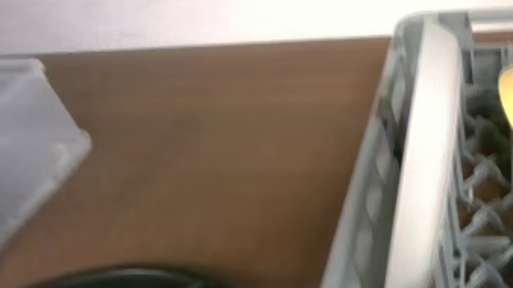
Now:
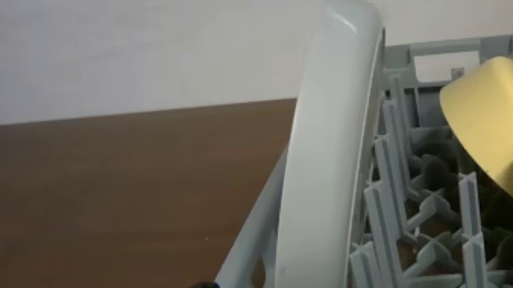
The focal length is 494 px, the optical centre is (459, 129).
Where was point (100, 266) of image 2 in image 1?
[210, 202]
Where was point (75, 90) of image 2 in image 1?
[156, 24]
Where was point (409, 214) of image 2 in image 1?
[464, 176]
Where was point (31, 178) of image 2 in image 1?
[134, 111]
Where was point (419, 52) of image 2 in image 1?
[476, 18]
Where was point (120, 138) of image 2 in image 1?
[202, 74]
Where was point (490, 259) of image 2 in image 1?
out of view
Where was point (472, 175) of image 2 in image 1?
out of view
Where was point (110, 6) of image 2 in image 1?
out of view
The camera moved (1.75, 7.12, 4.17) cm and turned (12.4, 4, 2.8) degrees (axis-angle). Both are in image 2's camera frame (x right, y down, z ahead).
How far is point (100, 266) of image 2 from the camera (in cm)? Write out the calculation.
Match in image 1: (210, 202)
Lens distortion: too large to triangulate
Depth: about 37.8 cm
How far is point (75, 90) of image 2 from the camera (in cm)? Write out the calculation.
Match in image 1: (156, 24)
Lens distortion: too large to triangulate
Depth: about 62.1 cm
